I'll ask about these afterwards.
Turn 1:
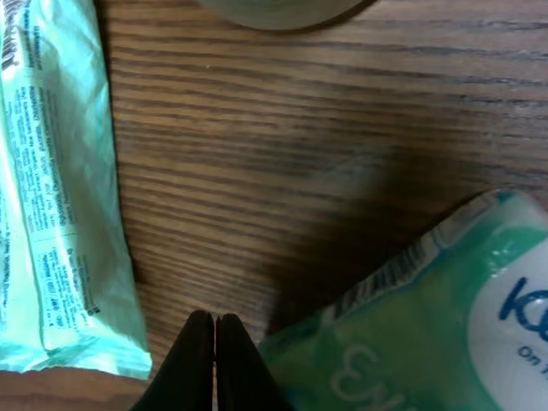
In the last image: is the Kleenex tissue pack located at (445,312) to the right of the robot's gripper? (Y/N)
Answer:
Y.
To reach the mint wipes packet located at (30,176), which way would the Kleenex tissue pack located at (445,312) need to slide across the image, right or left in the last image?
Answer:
left
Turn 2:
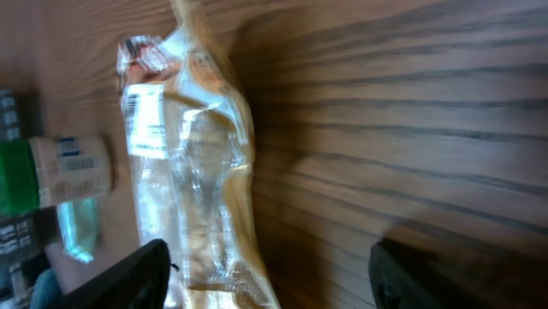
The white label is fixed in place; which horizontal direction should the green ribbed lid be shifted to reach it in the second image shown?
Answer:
right
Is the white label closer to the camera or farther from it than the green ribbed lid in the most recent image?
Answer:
closer
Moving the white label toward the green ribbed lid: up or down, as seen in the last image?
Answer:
down
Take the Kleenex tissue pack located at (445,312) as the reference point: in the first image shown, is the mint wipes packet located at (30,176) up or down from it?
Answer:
up
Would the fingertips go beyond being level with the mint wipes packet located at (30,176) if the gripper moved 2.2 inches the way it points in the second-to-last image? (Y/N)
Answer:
Y.
